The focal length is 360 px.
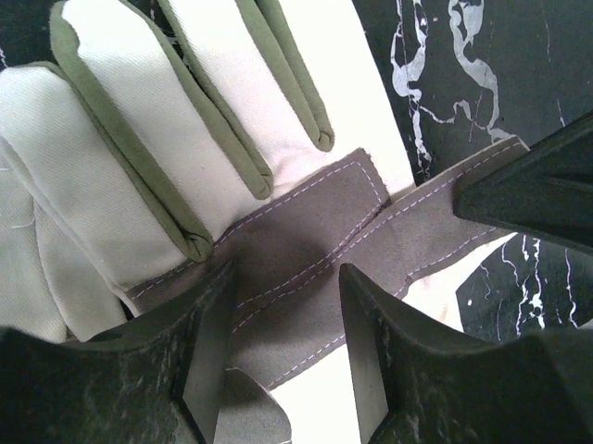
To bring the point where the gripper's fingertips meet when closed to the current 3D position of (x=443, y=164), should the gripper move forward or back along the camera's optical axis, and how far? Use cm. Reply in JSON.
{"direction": "forward", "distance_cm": 3.6}

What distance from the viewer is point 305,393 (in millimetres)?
164

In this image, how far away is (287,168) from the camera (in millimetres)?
149

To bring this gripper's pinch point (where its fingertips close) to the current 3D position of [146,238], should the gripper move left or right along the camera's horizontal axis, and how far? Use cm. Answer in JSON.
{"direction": "left", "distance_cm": 4.9}

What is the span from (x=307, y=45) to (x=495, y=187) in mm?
97

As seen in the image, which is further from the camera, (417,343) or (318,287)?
(318,287)

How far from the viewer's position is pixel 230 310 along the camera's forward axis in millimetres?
129

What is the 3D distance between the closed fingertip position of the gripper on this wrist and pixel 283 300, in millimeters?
13

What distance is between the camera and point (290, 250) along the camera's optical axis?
0.152 m

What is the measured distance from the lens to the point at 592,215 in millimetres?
133

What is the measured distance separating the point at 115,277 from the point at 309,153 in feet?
0.286

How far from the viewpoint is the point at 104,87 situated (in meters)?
0.113

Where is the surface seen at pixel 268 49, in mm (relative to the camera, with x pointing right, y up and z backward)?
(-8, 65, -133)

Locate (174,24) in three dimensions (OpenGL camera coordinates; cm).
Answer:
(-3.8, 6.7, -12.0)

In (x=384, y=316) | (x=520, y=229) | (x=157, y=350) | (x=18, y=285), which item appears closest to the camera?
(x=157, y=350)

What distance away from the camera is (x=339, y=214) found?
6.19 inches

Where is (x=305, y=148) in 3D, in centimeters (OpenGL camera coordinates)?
(0.6, 3.1, -14.8)

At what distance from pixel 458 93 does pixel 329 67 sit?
79mm

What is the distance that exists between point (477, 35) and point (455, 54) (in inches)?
0.69

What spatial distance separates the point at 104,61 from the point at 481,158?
16.2 centimetres

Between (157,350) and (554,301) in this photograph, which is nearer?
(157,350)

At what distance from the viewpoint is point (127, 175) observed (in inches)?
4.75

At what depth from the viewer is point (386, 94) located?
0.170m

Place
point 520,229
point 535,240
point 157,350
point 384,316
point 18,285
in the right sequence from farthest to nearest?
point 535,240 → point 520,229 → point 18,285 → point 384,316 → point 157,350

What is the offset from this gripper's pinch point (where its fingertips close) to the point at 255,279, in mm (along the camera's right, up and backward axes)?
(-13, -4, 1)

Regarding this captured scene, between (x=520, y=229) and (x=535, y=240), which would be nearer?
(x=520, y=229)

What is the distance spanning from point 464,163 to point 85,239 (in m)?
0.162
